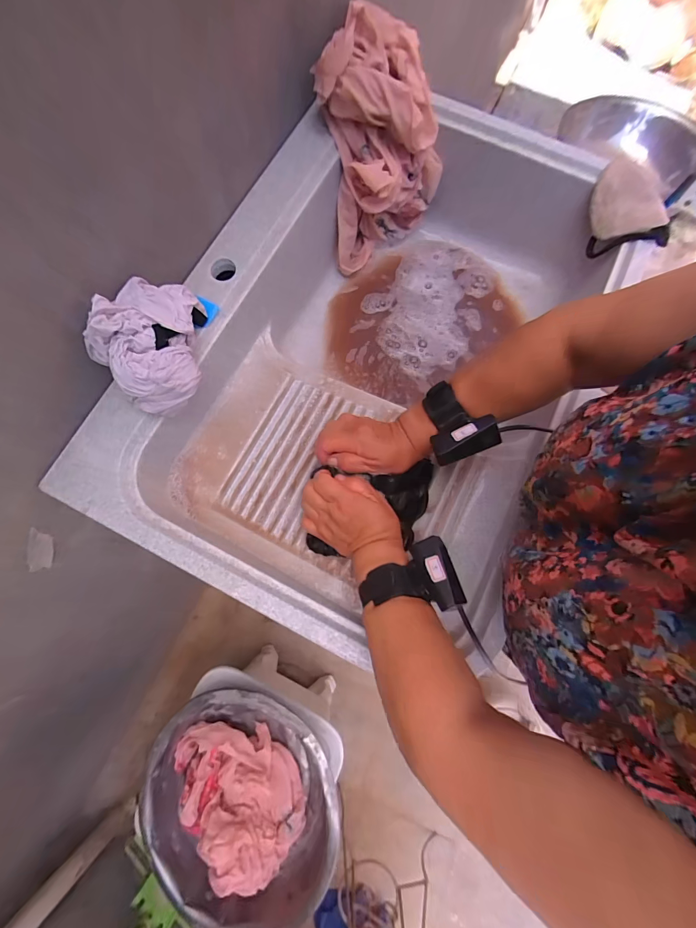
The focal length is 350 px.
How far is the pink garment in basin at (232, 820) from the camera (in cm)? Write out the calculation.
Endpoints: (220, 721), (221, 898)
True size ≈ 32.7 cm
Apparent size = sqrt((221 - 220)^2 + (898 - 721)^2) = 177 px
Depth = focal length * true size / apparent size = 350 * 32.7 / 177 = 64.7 cm
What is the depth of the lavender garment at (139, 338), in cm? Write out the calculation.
Endpoints: (143, 279), (143, 410)
True size ≈ 15.3 cm
Apparent size = 410 - 279 = 131 px
Depth = focal length * true size / apparent size = 350 * 15.3 / 131 = 40.9 cm
